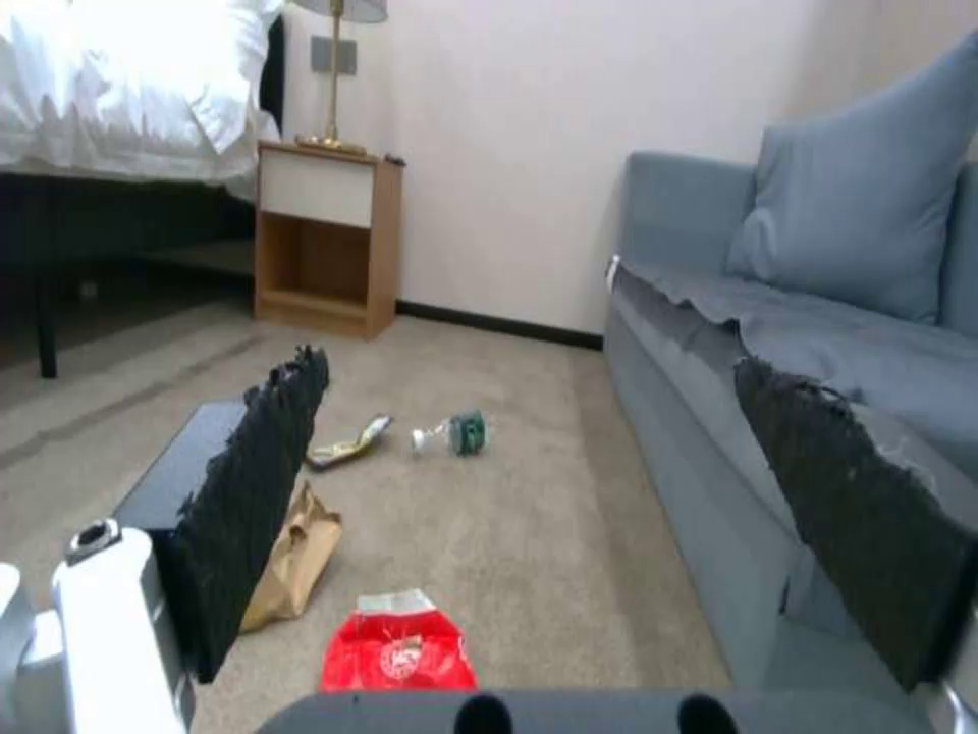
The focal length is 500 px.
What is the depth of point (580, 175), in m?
1.88
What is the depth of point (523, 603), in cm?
69.3
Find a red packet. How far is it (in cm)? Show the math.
Location: (395, 643)
Edges: (331, 640), (463, 638)
Span in pixels = sqrt((463 - 331)^2 + (640 - 638)^2) = 132 px
Real span: about 14.1 cm
Distance from the camera = focal length * real span / span in pixels = 500 * 14.1 / 132 = 53.4 cm
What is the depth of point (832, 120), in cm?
139.8
